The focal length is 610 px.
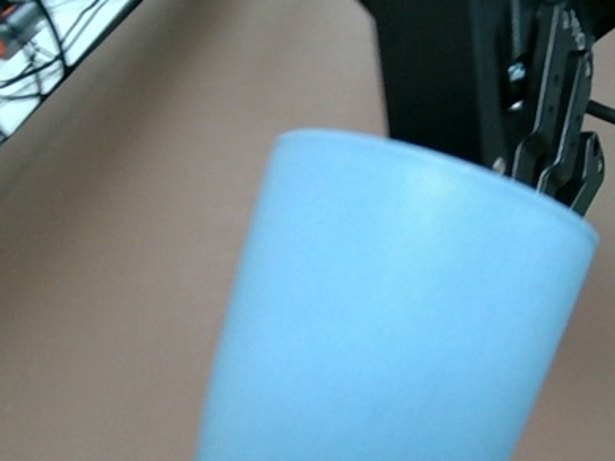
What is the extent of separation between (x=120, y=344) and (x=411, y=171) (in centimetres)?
46.8

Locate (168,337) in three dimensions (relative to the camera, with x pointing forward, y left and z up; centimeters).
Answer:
(56.5, 12.7, -9.8)

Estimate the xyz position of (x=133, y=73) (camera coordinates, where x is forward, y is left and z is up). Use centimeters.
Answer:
(82.2, 22.2, 20.0)

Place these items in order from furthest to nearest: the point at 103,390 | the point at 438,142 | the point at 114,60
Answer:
1. the point at 114,60
2. the point at 103,390
3. the point at 438,142

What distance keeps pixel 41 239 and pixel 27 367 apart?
14.4 centimetres

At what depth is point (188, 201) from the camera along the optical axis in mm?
686

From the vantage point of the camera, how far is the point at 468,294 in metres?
0.139

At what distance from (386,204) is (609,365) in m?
0.603

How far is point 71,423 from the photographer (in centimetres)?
49.5

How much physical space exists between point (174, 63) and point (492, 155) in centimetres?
74.0

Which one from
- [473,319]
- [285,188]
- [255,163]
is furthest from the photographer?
[255,163]

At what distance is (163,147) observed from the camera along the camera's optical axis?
736 mm

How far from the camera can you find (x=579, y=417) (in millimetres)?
583

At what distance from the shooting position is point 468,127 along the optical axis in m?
0.176

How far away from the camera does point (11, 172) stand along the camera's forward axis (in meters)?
0.668

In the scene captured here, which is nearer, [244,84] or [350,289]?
[350,289]

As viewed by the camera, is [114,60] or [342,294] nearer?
[342,294]

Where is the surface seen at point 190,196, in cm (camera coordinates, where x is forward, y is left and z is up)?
(69.2, 12.8, 3.6)

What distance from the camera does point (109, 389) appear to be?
520mm

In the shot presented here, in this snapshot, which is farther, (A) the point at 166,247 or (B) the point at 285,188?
(A) the point at 166,247

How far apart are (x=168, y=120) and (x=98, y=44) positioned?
16.2cm

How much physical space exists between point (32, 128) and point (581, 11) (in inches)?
25.35

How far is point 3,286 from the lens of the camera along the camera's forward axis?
1.878 ft
